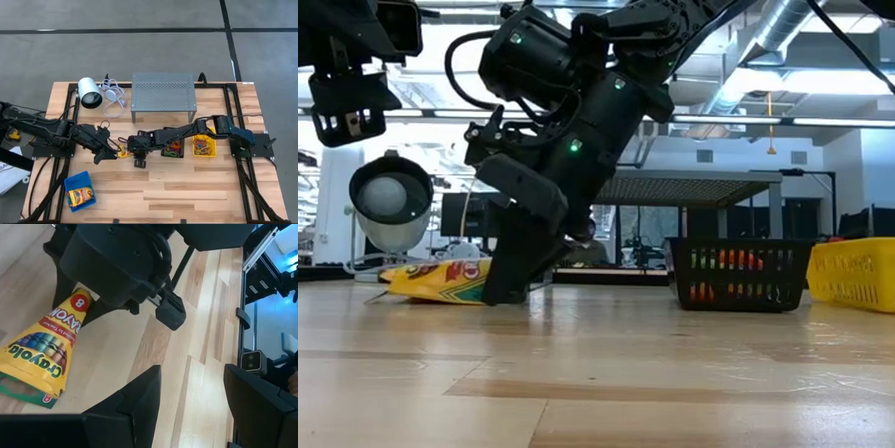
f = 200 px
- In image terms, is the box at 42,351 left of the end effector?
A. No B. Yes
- B
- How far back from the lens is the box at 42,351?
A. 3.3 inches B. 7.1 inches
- B
